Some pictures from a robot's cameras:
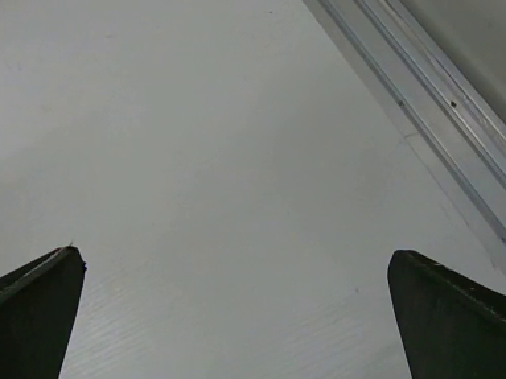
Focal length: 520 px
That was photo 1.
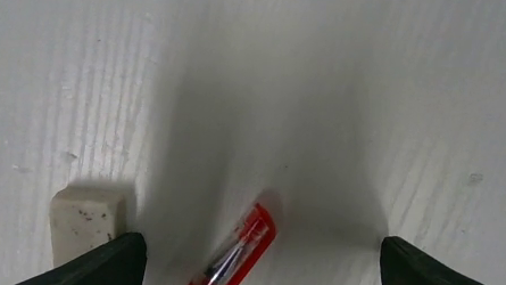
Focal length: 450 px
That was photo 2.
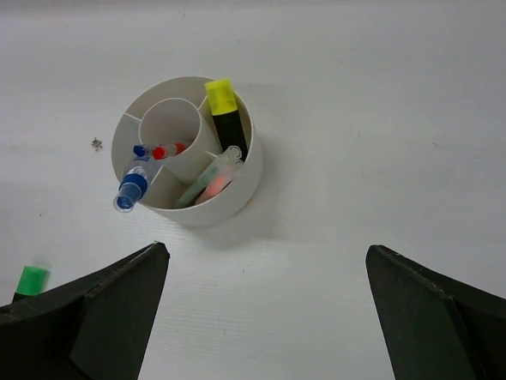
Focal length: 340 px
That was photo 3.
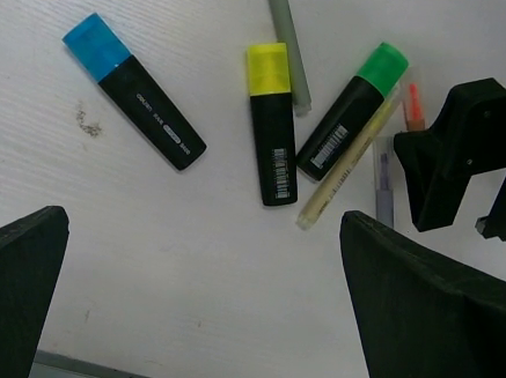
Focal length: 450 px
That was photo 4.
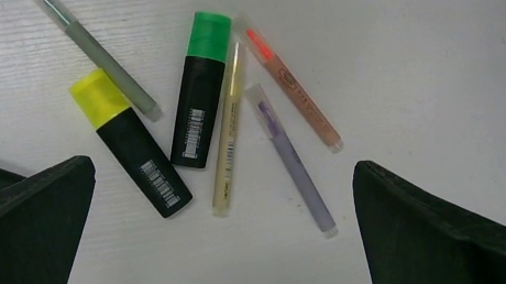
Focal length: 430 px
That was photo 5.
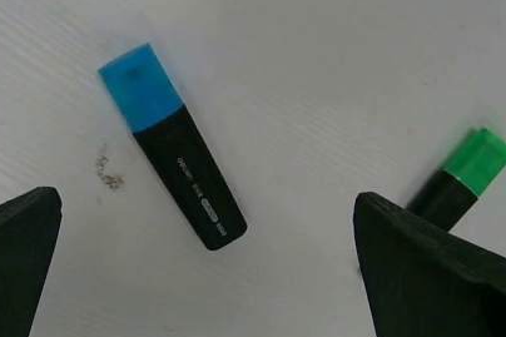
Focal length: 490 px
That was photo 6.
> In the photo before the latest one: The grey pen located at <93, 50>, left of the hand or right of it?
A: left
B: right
A: left
